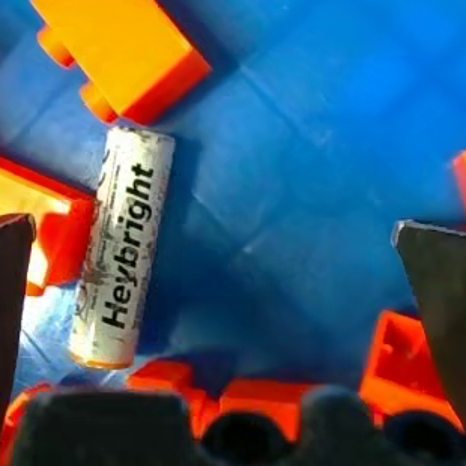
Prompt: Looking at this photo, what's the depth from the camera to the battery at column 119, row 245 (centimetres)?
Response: 11.3 centimetres.

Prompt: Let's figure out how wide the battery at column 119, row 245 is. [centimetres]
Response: 1.3 centimetres or so.

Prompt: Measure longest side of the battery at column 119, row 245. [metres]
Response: I'd say 0.046 metres.

